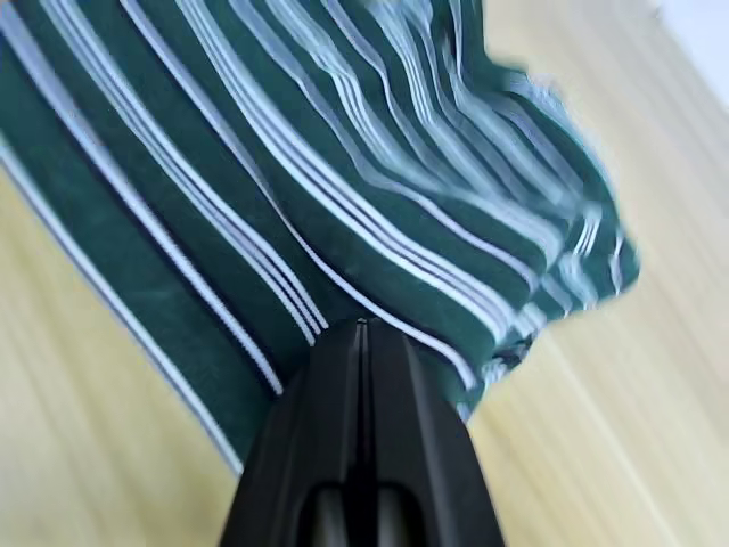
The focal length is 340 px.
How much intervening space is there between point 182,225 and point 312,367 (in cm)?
6.3

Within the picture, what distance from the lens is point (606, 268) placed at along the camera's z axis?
0.184 meters

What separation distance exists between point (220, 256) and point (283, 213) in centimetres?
2.5

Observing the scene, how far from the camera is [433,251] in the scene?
0.409ft

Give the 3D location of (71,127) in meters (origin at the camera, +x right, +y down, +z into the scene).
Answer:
(-0.084, -0.048, 0.098)

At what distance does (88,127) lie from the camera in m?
0.100

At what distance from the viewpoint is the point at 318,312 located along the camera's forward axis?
10.7 centimetres

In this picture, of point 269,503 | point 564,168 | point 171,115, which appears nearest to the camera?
point 269,503

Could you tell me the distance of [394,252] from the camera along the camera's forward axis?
0.119 meters

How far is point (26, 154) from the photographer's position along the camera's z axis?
9.2 cm

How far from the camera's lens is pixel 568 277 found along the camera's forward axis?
16.3 centimetres

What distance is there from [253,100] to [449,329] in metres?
0.107

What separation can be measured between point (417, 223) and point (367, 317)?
0.137ft

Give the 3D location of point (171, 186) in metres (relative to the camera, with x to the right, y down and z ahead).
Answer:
(-0.058, -0.032, 0.104)

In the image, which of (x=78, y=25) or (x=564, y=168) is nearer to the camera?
(x=78, y=25)

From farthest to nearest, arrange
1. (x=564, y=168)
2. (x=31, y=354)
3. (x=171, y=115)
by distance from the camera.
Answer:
(x=564, y=168)
(x=171, y=115)
(x=31, y=354)

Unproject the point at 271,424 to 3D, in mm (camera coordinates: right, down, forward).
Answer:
(-17, 24, 62)

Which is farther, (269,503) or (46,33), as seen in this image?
(46,33)

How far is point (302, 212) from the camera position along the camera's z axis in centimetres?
11.5

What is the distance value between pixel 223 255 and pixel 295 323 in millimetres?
29

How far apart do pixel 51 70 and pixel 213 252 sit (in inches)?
2.87

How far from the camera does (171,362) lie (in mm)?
89

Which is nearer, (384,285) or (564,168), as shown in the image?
(384,285)
